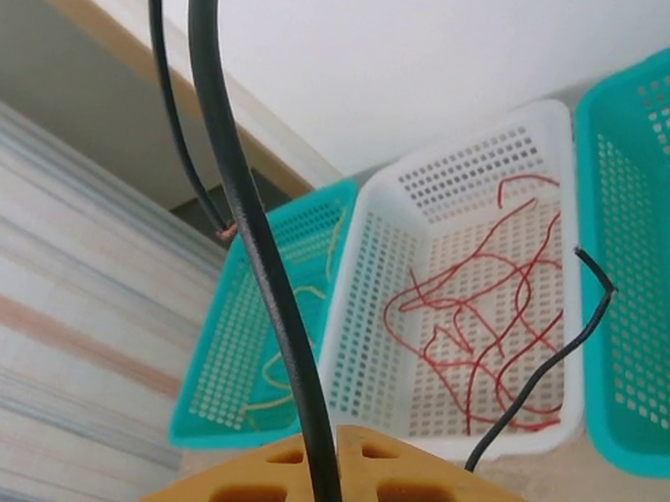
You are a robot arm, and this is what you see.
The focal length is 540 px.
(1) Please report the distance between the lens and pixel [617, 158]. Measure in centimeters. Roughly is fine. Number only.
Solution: 49
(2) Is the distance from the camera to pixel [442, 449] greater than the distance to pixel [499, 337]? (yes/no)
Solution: no
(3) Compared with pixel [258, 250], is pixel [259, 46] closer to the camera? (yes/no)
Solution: no
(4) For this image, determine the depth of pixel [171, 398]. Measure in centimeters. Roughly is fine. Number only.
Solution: 91
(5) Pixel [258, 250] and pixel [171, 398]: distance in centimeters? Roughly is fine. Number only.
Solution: 92
